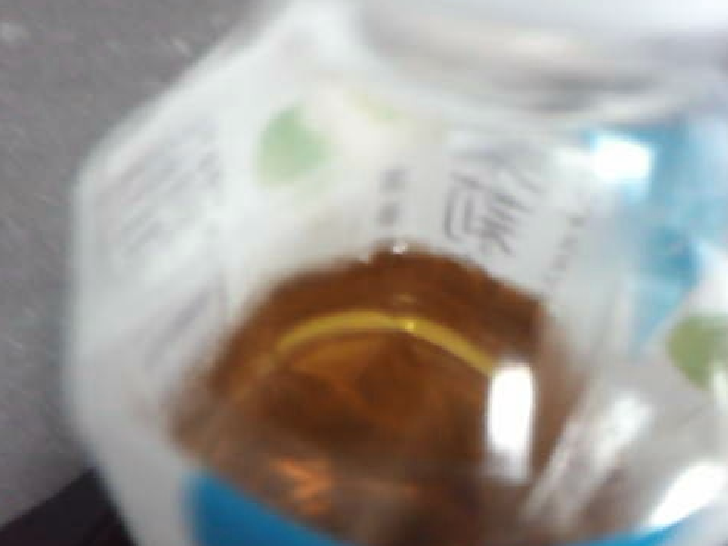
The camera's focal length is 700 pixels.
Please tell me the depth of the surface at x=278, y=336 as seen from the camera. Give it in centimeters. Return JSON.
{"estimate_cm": 25.0}

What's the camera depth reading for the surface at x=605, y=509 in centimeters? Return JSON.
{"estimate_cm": 9.1}

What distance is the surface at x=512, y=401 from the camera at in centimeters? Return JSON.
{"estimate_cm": 20.1}

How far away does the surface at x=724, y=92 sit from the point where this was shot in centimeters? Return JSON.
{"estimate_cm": 39.4}

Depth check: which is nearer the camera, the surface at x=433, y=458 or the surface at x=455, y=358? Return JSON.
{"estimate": "surface at x=433, y=458"}

